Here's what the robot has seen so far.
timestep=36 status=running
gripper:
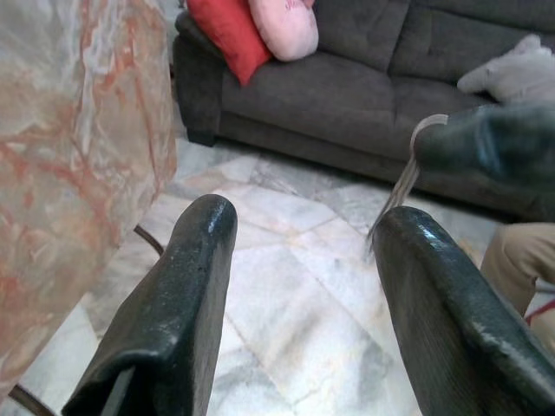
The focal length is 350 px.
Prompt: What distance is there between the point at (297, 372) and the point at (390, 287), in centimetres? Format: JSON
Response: {"result_cm": 85.8}

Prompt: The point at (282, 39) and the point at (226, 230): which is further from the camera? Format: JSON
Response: {"result": "point at (282, 39)"}

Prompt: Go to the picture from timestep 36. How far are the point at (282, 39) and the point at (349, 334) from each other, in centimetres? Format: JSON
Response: {"result_cm": 105.0}

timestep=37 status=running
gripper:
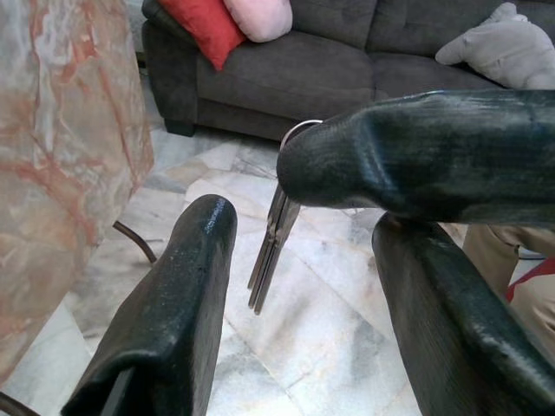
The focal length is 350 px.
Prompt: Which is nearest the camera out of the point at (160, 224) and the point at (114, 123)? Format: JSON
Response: {"result": "point at (114, 123)"}

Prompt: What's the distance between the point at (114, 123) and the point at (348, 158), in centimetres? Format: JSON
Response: {"result_cm": 82.2}

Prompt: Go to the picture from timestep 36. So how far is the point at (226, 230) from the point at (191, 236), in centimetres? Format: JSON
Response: {"result_cm": 2.0}

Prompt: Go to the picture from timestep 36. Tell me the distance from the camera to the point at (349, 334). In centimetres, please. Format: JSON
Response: {"result_cm": 96.8}

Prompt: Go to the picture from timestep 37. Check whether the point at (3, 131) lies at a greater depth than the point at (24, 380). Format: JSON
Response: {"result": false}

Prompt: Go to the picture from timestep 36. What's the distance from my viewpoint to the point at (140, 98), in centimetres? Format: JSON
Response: {"result_cm": 77.1}

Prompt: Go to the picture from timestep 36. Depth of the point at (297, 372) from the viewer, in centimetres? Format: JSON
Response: {"result_cm": 86.1}

